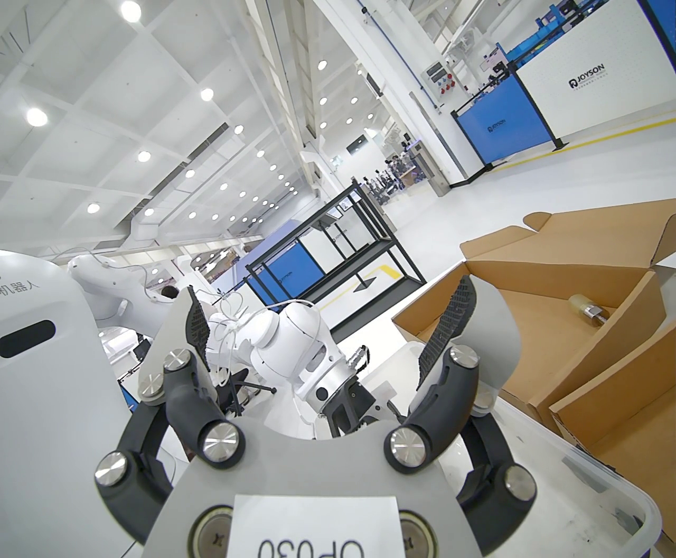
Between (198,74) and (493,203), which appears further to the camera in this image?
(198,74)

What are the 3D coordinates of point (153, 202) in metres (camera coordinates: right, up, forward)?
(-3.153, 1.325, 4.580)

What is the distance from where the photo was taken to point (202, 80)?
361.6cm

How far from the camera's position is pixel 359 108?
5.35m

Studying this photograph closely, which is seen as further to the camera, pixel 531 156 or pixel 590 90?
pixel 531 156

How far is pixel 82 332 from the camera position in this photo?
334 mm

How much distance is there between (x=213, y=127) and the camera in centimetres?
435.8

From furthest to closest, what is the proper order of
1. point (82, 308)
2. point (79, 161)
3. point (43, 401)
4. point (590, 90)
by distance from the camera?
point (79, 161) → point (590, 90) → point (82, 308) → point (43, 401)

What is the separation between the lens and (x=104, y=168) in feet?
11.38

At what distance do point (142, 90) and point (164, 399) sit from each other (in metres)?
4.56

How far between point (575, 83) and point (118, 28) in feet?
15.68

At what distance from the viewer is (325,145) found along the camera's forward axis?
5582 millimetres

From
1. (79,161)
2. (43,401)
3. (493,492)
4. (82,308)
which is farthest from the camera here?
(79,161)

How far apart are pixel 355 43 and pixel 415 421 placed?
15.182 feet

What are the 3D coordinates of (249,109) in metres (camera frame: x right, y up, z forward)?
(-1.446, 3.030, 4.598)

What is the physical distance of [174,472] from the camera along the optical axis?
0.35 metres

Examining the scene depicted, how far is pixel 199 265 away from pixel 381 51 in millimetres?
4983

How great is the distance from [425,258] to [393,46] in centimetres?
298.5

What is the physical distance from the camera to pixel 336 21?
3.19 metres

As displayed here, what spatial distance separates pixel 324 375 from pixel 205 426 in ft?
0.87

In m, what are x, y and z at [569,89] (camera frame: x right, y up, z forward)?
(2.447, 1.897, 2.335)

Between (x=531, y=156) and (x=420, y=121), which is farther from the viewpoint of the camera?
(x=420, y=121)

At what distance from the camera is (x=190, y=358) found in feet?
0.27
